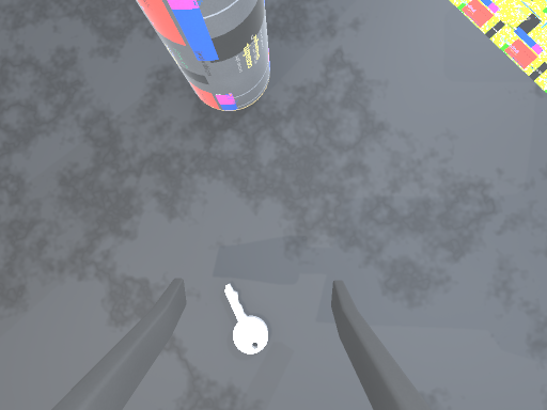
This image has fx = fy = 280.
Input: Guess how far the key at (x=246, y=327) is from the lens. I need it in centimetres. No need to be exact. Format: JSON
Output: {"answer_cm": 17}
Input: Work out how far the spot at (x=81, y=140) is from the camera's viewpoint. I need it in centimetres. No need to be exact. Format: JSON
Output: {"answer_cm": 19}
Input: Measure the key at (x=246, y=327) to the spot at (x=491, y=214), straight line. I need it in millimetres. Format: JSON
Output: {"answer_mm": 169}
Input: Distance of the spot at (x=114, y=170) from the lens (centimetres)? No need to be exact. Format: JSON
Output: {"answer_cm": 19}
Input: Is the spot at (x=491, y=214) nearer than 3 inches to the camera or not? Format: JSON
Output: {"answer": false}
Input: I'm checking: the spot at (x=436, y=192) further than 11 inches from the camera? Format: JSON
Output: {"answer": false}
